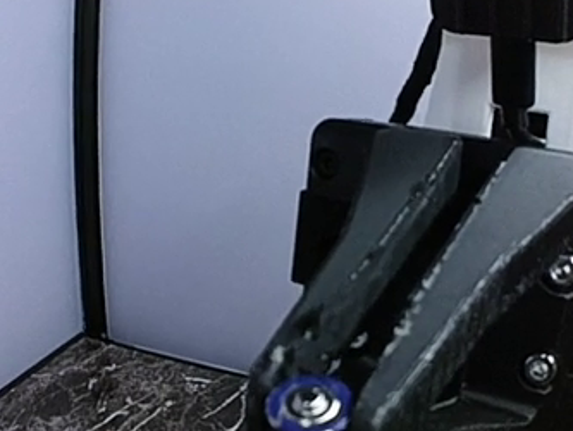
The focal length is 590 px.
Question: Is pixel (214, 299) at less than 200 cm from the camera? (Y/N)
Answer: Y

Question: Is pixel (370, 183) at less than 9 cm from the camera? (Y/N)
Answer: N

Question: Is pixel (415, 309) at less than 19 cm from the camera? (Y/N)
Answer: Y

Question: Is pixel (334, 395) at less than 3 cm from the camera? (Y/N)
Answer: N

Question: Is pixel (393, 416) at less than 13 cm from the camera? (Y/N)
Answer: Y

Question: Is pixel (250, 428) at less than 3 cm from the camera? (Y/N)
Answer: N

